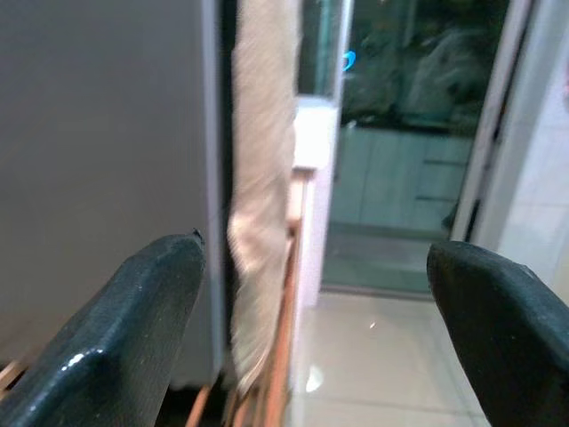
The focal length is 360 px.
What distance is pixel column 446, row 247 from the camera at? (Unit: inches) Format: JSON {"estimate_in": 3.7}
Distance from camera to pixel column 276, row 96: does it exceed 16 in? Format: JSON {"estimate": false}
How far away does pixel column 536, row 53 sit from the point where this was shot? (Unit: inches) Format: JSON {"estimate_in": 42.9}
